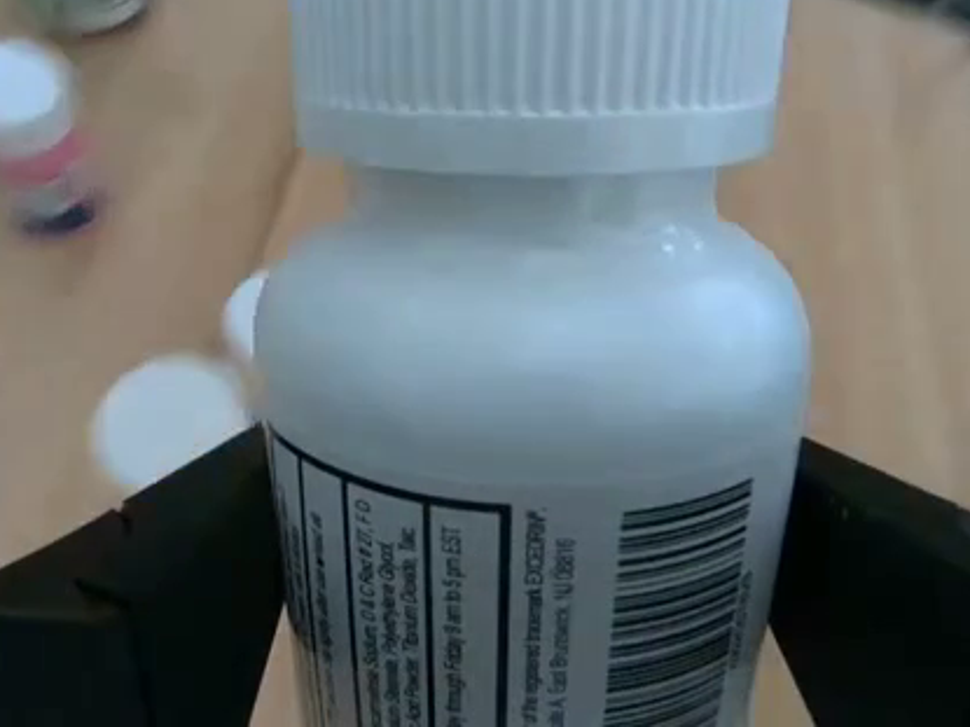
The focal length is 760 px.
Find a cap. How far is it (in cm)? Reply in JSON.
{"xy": [538, 50], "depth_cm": 6.1}
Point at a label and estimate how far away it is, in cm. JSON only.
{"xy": [412, 590], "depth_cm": 7.2}
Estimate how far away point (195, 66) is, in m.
0.376
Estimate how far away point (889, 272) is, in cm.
35.3
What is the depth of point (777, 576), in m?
0.089
